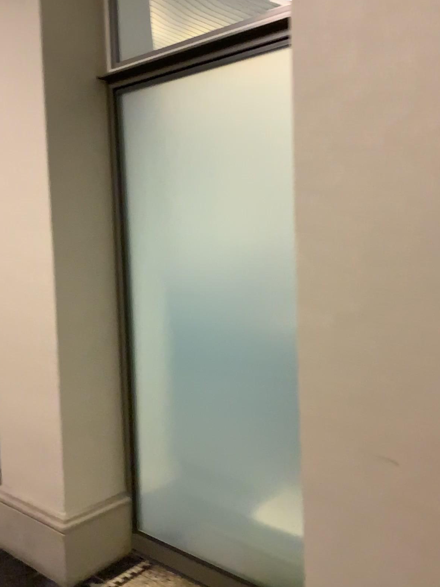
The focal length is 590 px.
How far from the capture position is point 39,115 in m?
2.48

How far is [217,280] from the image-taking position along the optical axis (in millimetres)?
2359

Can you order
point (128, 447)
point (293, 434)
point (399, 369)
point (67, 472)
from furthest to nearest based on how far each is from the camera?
1. point (128, 447)
2. point (67, 472)
3. point (293, 434)
4. point (399, 369)

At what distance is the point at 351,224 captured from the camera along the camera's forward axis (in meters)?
1.56

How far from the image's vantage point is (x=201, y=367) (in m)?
2.47

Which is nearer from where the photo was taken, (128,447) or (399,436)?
(399,436)

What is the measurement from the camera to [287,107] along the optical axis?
2029 mm

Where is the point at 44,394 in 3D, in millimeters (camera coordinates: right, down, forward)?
(-767, 443, 2623)

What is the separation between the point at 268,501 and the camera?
229 centimetres

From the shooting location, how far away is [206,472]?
2499 millimetres

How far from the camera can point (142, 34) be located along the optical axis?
248 cm

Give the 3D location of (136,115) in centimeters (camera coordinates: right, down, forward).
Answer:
(-36, -78, 258)

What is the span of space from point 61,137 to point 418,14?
5.32 feet

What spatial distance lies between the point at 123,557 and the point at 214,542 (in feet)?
1.78

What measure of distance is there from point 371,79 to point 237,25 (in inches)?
33.6

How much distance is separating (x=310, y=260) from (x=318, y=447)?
0.53 metres

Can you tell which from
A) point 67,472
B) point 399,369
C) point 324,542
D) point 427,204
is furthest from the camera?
point 67,472

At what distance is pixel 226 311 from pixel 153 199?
602mm

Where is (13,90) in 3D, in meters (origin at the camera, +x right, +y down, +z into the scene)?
(-0.89, -0.88, 2.54)

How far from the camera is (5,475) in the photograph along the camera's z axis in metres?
2.92

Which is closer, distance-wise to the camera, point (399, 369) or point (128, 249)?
point (399, 369)

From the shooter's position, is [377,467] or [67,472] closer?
[377,467]

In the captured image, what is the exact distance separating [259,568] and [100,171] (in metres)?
1.80
